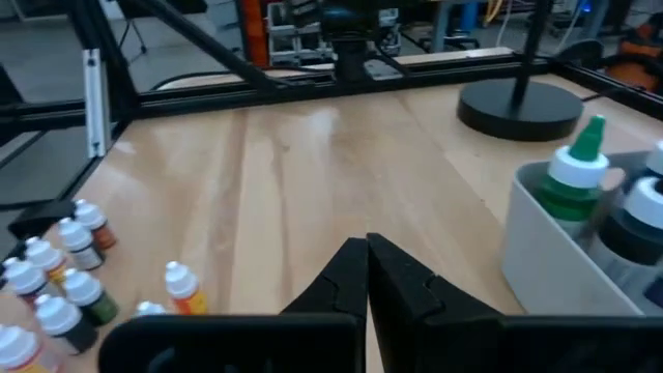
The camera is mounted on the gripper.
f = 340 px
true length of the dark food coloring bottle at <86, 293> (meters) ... 0.05
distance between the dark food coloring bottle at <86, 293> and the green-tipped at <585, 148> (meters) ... 0.32
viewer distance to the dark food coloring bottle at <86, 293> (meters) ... 0.22
